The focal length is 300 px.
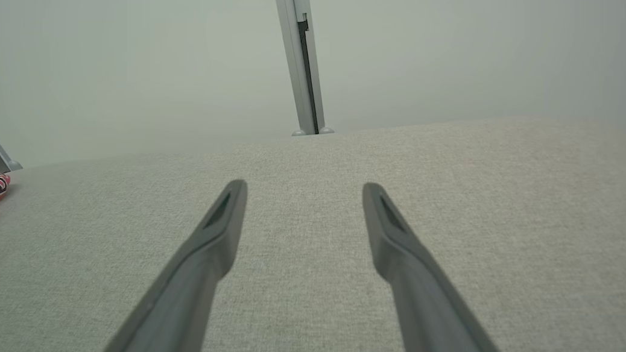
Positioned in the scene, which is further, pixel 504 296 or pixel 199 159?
pixel 199 159

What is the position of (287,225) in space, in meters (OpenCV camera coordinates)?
(-0.022, 0.043, 0.262)

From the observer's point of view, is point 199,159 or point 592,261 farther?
point 199,159

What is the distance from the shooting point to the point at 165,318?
5.9cm

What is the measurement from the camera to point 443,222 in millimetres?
242

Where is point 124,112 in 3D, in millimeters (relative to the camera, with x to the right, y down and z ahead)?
(-507, -172, 776)

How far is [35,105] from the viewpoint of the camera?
797 millimetres

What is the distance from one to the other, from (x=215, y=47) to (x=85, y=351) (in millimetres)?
622

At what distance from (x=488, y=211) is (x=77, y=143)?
105.4cm

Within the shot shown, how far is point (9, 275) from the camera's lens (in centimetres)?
26.0

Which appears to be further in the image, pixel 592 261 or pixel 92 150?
pixel 92 150

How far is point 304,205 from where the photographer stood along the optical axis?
0.283m

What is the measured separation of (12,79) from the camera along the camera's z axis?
0.760m

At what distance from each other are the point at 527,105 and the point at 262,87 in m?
0.595

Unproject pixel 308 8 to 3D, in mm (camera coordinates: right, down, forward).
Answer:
(-9, -341, 595)

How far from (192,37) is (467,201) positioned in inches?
25.73

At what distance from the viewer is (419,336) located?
0.064 metres

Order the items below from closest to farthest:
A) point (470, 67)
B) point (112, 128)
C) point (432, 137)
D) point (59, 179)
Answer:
1. point (432, 137)
2. point (59, 179)
3. point (470, 67)
4. point (112, 128)

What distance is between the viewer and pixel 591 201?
24.2 cm

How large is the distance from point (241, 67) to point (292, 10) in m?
0.168

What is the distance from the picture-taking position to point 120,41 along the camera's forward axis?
2.206 ft

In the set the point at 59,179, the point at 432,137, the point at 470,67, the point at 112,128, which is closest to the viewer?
the point at 432,137

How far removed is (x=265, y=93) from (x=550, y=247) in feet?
2.038
